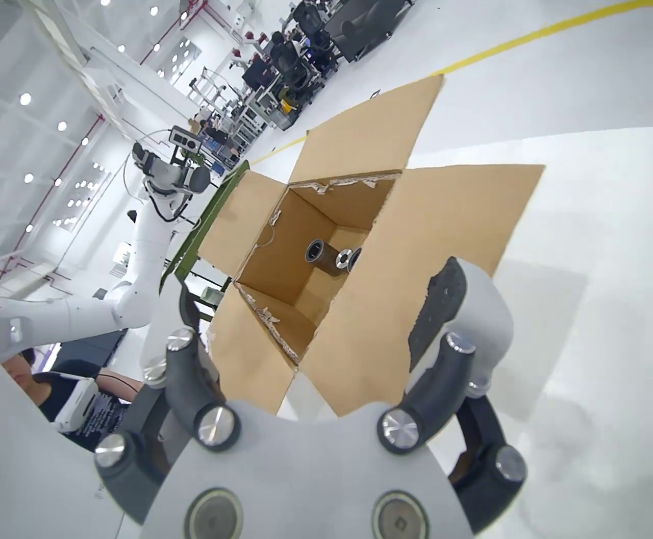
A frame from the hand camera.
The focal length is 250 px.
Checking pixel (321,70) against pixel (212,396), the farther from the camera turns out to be pixel (321,70).
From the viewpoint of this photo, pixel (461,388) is 6.2 cm away.
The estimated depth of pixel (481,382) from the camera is 7.1 cm.
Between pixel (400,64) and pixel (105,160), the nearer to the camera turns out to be pixel (400,64).
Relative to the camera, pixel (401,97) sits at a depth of 28.3 cm.
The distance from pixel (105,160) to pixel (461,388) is 767.2 cm.
